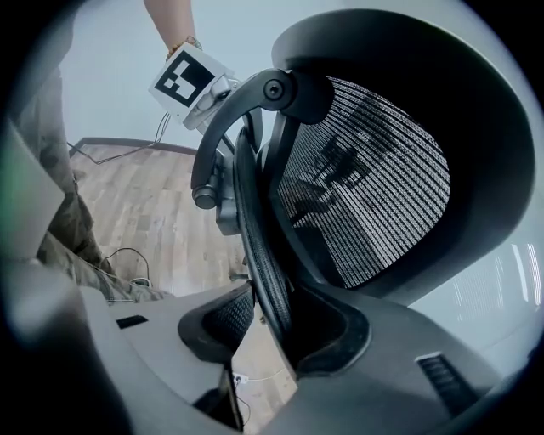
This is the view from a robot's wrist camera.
The surface at (229, 283) appears at a camera distance of 81.4 cm.
A string stretched from the surface at (229, 283) to the surface at (184, 153) would measure 158.2 cm.
The picture puts the surface at (177, 273) at a depth of 67.7 cm.
